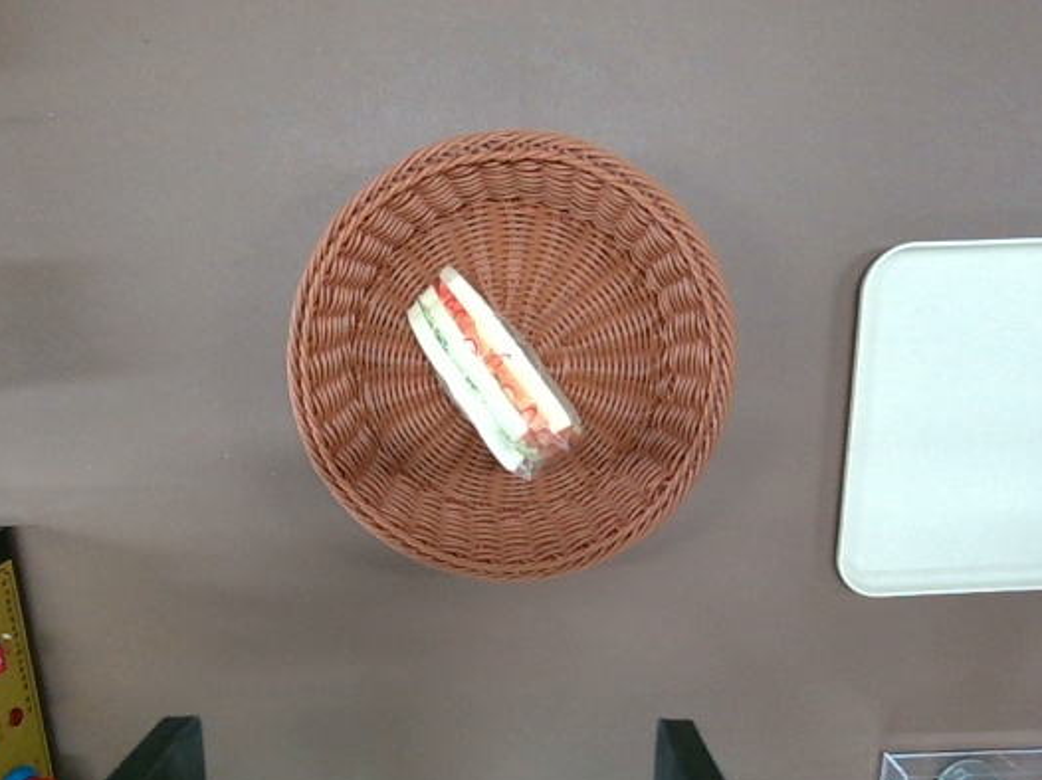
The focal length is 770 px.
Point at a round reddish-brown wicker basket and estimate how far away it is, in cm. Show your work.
Position in the image: (644, 260)
Edge pixels: (510, 131), (510, 579)
Size in pixels = 579 − 131 = 448 px
Real size ≈ 29.2 cm
Depth = focal length × real size / size in pixels = 770 × 29.2 / 448 = 50.2 cm
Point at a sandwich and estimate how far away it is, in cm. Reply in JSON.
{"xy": [492, 371], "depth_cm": 46.6}
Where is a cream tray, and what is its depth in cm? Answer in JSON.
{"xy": [981, 416], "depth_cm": 57.1}
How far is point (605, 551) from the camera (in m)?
0.543
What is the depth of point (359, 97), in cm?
51.2
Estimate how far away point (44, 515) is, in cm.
58.8
